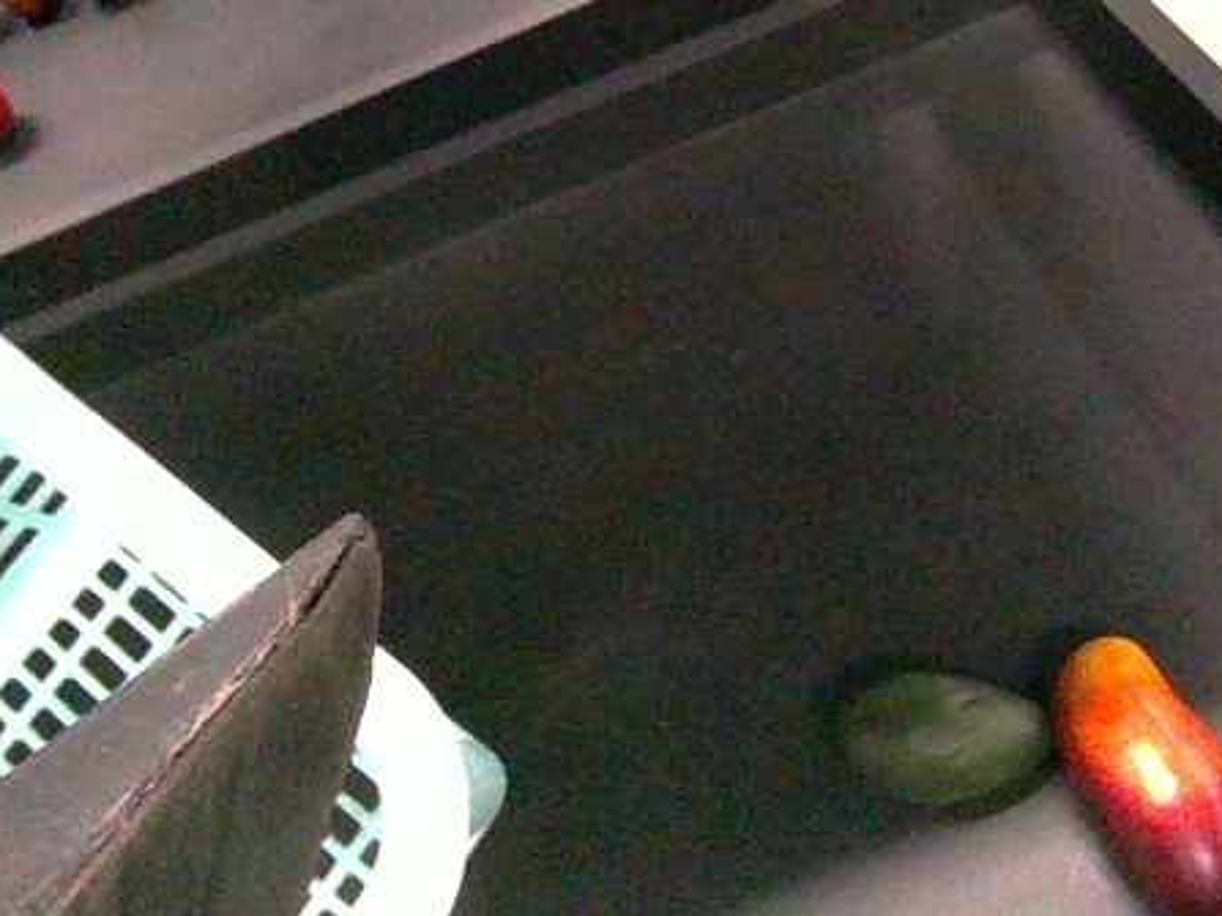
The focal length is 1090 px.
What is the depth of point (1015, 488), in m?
0.616
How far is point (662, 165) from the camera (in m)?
0.843
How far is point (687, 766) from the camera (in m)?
0.561
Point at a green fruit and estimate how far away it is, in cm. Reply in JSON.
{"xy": [947, 736], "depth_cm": 49.7}
